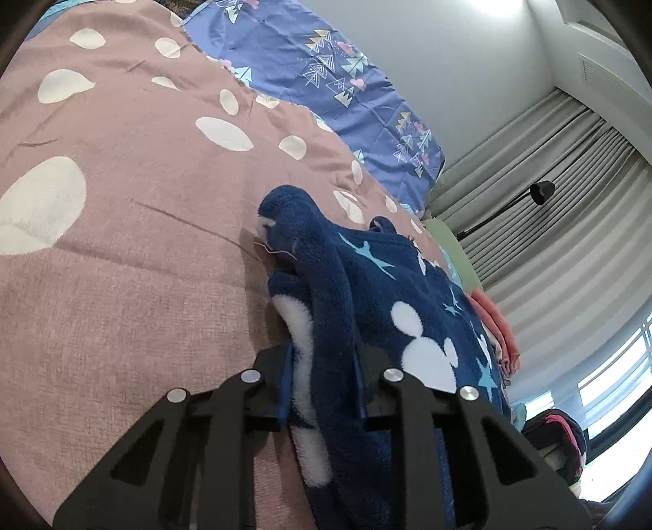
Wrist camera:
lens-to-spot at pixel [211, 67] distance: 0.399 m.
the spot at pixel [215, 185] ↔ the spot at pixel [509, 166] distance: 1.829 m.
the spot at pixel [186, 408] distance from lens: 0.060 m.
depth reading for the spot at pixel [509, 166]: 1.251 m.
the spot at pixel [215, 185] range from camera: 0.161 m.
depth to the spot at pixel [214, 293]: 0.114 m.
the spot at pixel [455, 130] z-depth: 1.342 m.
